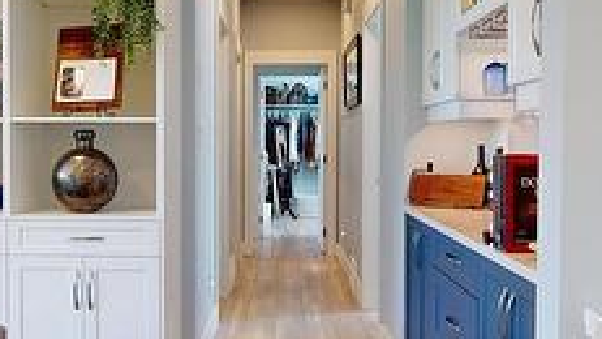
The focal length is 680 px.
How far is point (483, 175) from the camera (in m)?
3.428
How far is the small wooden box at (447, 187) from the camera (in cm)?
335.7
